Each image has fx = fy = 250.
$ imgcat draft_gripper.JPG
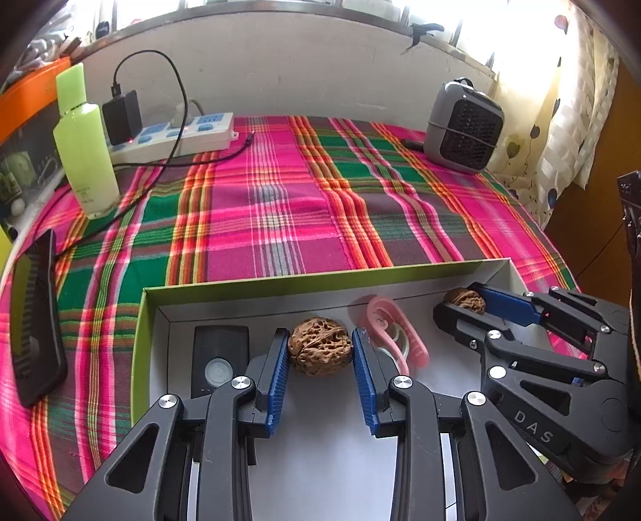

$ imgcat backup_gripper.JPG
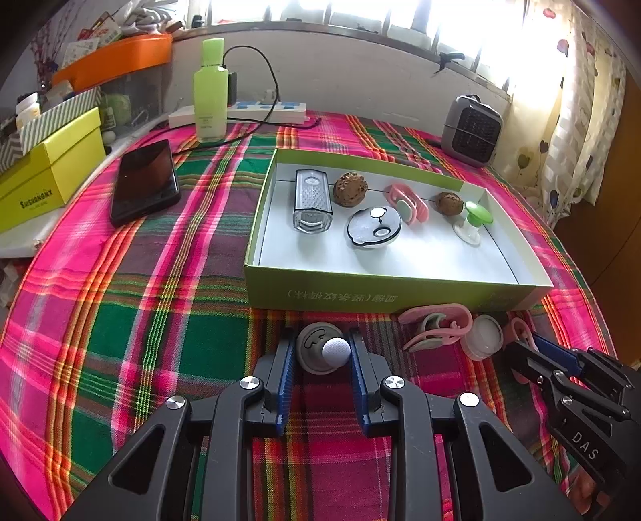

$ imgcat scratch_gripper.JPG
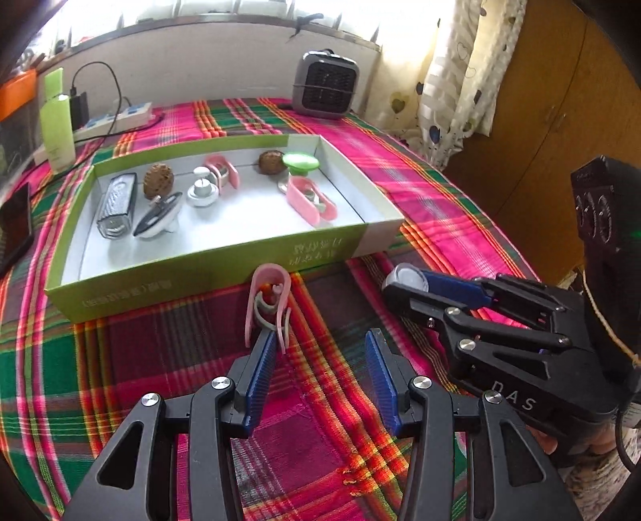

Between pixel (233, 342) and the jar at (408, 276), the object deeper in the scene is the jar at (408, 276).
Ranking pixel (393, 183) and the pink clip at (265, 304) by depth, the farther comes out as pixel (393, 183).
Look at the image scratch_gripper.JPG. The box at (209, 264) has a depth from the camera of 117 millimeters.
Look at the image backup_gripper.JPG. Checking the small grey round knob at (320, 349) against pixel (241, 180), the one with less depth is the small grey round knob at (320, 349).
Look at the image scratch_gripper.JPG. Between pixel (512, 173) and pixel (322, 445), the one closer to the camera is pixel (322, 445).
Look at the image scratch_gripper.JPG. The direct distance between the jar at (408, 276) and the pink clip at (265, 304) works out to 90 millimeters.
